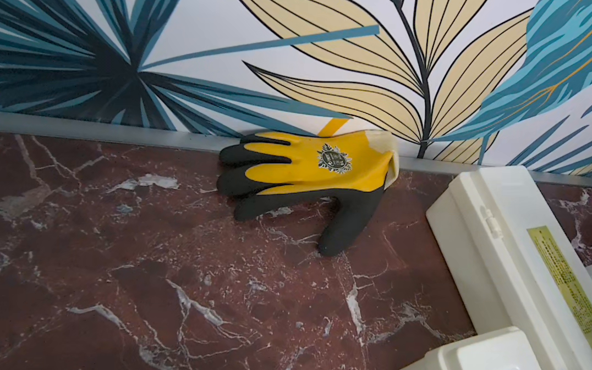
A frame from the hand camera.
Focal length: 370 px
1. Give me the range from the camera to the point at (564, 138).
The range from the camera to the point at (564, 138) is 524mm.
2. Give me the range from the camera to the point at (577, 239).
The range from the camera to the point at (577, 239) is 492mm.
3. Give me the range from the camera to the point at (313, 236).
The range from the camera to the point at (313, 236) is 372mm.
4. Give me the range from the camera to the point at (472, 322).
The range from the camera to the point at (472, 322) is 371mm.
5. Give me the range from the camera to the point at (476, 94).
The range from the camera to the point at (476, 94) is 429mm.
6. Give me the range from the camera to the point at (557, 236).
The range from the camera to the point at (557, 236) is 344mm.
